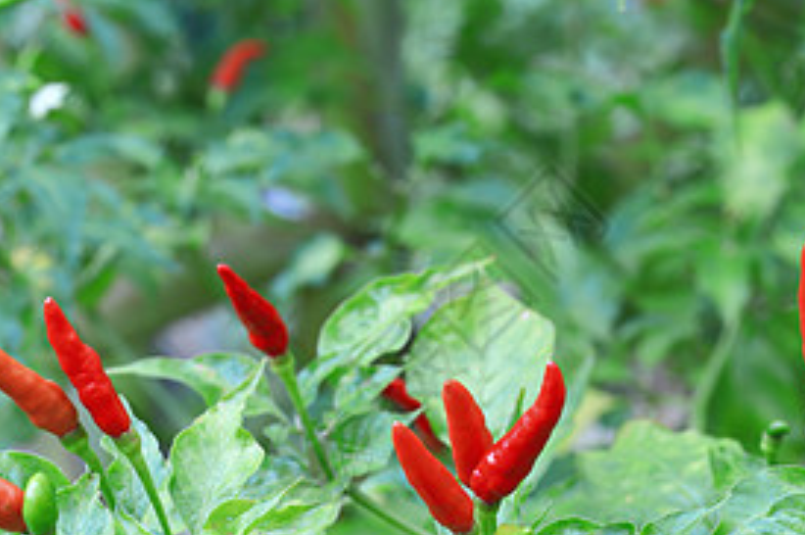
1. Length of the chili pepper cluster near (480, 454) (mm)? Roughly is fine. Write numbers in words.
thirty-eight millimetres
2. distance camera the chili pepper cluster near (480, 454)
Answer in mm. Roughly is fine. Write numbers in words.
four hundred sixty-three millimetres
